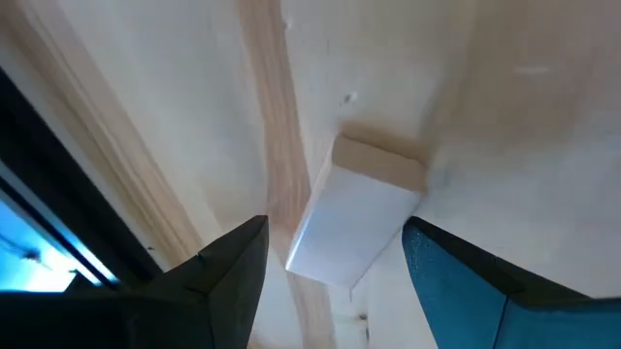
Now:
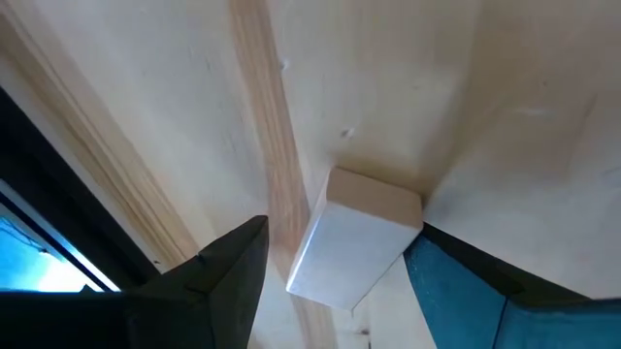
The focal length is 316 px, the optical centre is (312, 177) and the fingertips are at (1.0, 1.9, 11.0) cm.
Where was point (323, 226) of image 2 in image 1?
[325, 198]
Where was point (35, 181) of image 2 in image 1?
[34, 165]
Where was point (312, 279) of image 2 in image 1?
[311, 258]
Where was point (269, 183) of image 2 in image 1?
[269, 158]
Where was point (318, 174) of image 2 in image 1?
[321, 145]
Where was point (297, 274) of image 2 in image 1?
[296, 253]
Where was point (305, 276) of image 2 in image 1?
[303, 254]
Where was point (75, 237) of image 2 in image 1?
[73, 224]
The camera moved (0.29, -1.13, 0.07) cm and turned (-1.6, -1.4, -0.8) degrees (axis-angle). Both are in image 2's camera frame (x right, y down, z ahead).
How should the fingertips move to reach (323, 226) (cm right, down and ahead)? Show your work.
In image 1: (325, 198)
Lens distortion: small
Corrected for the turn = (325, 198) rotated by (1.6, 1.4, 0.8) degrees = (332, 189)
Shift in y = 189 − 226 = -37 px
Pixels from centre = 189 − 177 = 12 px
Depth = (focal length × move down − pixels from centre × move ahead) ÷ shift = (316 × (-1.13) − 12 × 0.07) ÷ (-37) = (-357.08 − 0.84) ÷ (-37) = -357.92 ÷ (-37) = 9.7 cm
Right of the camera = (x − centre x) × depth ÷ focal length = (323 − 312) × 9.7 ÷ 316 = 0.3 cm
Down from the camera = (y − centre y) × depth ÷ focal length = (226 − 177) × 9.7 ÷ 316 = 1.5 cm
From the fingertips = (right, down, depth) − fingertips = (0.3, 1.5, 9.7) − (1.0, 1.9, 11.0) = (-0.7, -0.4, -1.3) cm
Between the fingers? yes
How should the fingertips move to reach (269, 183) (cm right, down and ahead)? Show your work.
In image 1: (269, 158)
Lens distortion: small
Corrected for the turn = (269, 158) rotated by (1.6, 1.4, 0.8) degrees = (277, 149)
Shift in y = 149 − 183 = -34 px
Pixels from centre = 149 − 177 = -28 px
Depth = (focal length × move down − pixels from centre × move ahead) ÷ shift = (316 × (-1.13) − (-28) × 0.07) ÷ (-34) = (-357.08 − (-1.96)) ÷ (-34) = -355.12 ÷ (-34) = 10.4 cm
Right of the camera = (x − centre x) × depth ÷ focal length = (269 − 312) × 10.4 ÷ 316 = -1.4 cm
Down from the camera = (y − centre y) × depth ÷ focal length = (183 − 177) × 10.4 ÷ 316 = 0.2 cm
From the fingertips = (right, down, depth) − fingertips = (-1.4, 0.2, 10.4) − (1.0, 1.9, 11.0) = (-2.4, -1.7, -0.6) cm
Between the fingers? maybe
